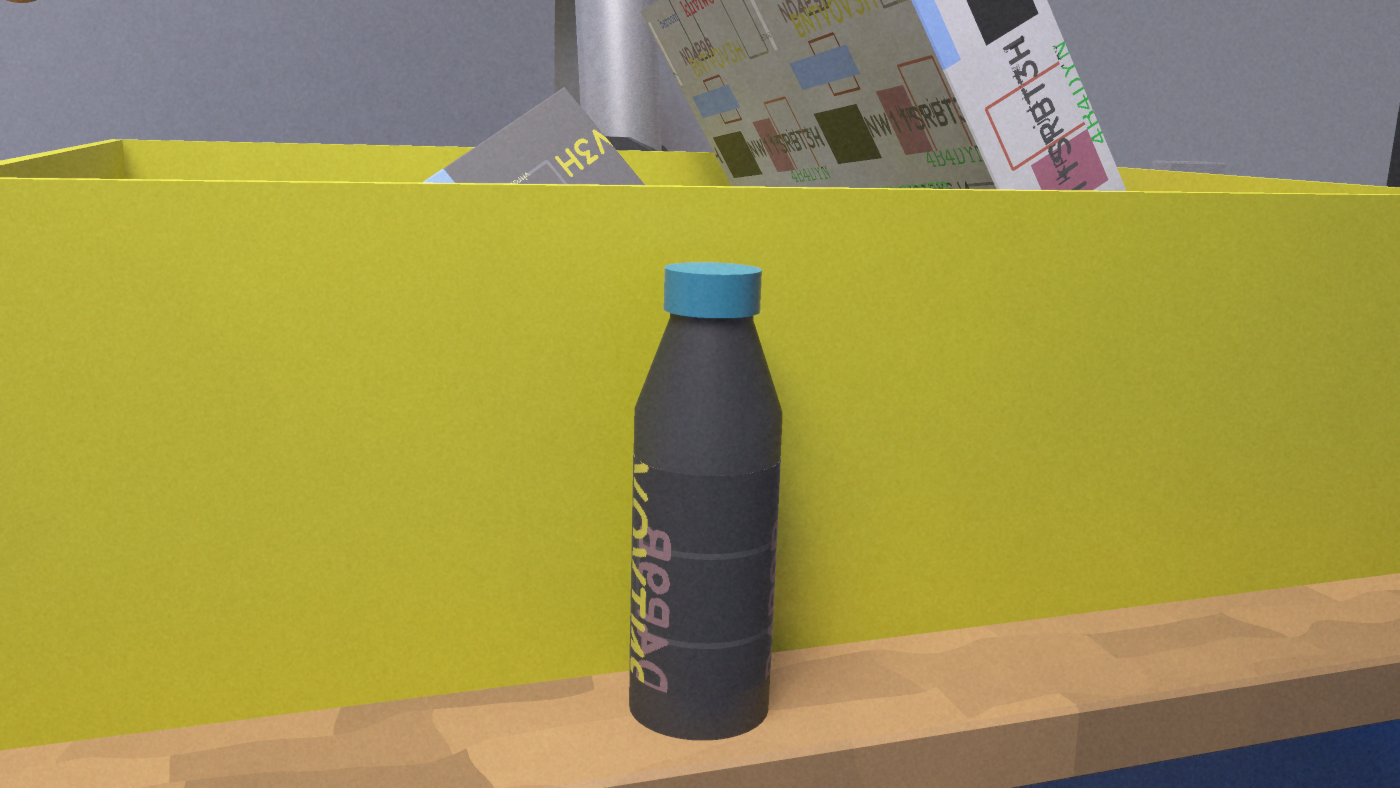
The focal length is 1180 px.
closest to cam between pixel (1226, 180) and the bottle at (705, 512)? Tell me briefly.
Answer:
The bottle at (705, 512) is nearer.
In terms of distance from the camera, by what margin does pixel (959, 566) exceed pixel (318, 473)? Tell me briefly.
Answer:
8.8 cm behind.
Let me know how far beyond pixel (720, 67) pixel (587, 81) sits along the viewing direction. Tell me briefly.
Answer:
Pixel (587, 81) is farther by 23.2 cm.
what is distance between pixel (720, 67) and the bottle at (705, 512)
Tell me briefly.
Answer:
Looks like 35.9 cm.
